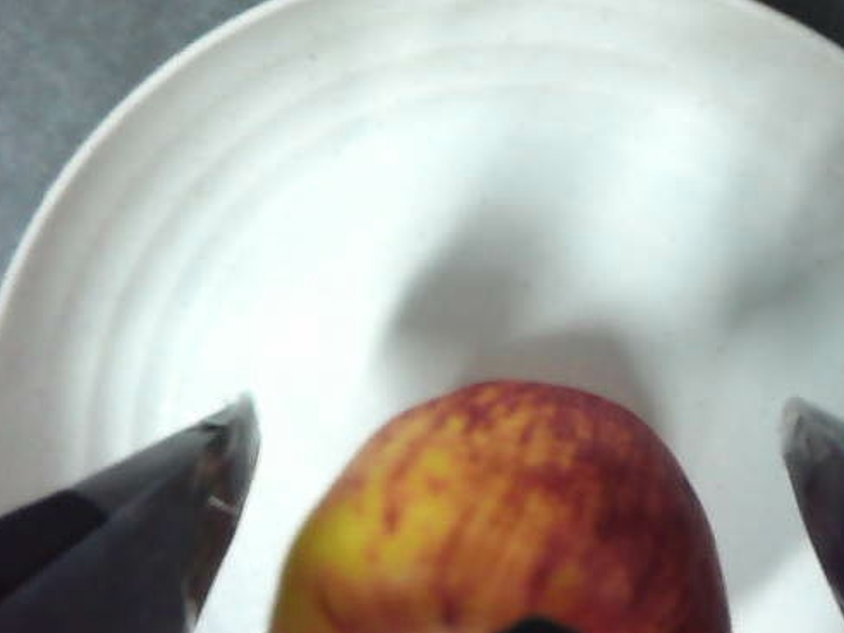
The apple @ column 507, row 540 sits 37 millimetres from the gripper's fingertips.
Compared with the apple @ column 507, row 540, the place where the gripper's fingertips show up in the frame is higher.
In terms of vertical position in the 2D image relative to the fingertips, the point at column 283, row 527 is further down.
